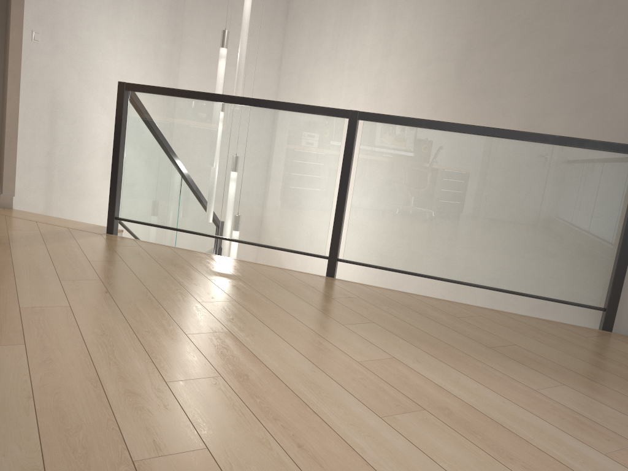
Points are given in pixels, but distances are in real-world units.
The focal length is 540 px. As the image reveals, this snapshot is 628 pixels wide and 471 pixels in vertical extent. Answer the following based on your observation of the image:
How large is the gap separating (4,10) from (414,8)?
12.4ft

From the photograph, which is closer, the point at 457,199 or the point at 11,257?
the point at 11,257

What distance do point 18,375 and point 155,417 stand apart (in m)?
0.46

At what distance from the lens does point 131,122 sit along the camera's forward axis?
354 centimetres

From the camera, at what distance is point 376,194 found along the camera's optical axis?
3.20m

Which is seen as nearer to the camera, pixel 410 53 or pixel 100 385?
pixel 100 385

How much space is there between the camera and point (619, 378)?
2253 mm

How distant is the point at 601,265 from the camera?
2.95m

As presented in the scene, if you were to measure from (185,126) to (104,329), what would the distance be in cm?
178

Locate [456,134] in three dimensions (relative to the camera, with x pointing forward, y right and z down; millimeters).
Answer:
(3049, 799, -569)

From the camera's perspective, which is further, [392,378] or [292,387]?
[392,378]

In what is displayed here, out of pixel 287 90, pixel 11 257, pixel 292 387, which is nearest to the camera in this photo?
pixel 292 387

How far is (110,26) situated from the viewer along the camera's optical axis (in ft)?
15.6

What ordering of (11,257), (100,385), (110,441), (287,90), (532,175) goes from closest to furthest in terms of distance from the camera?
(110,441)
(100,385)
(11,257)
(532,175)
(287,90)

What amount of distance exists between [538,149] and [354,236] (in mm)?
1124

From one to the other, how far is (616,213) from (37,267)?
2985 millimetres

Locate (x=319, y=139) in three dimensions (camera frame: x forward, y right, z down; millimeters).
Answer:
(3247, 31, -573)

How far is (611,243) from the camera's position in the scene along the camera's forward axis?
2.92 meters

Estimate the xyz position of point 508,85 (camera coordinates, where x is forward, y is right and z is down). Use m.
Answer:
(3.70, 1.32, -1.02)

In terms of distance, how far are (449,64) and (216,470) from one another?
368 cm

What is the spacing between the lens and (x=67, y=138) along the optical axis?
448cm

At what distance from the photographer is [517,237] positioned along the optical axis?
3036 millimetres

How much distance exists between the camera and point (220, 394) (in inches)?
64.2
